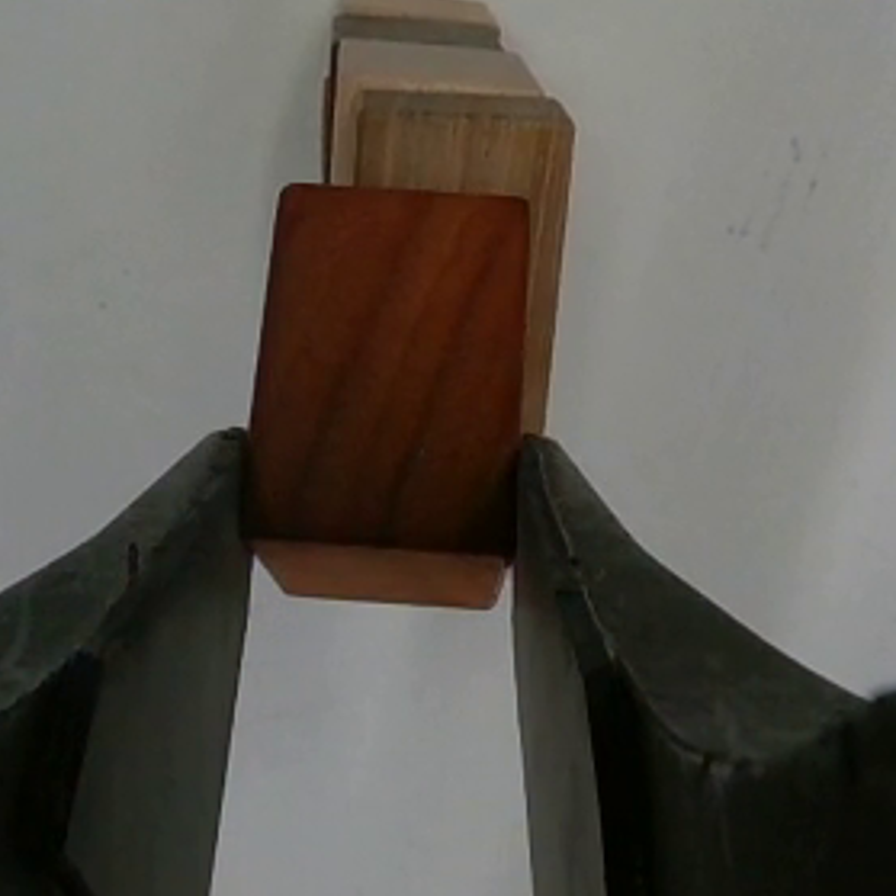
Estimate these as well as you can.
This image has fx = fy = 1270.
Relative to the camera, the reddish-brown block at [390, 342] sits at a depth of 14cm.
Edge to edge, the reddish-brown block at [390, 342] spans 3cm.
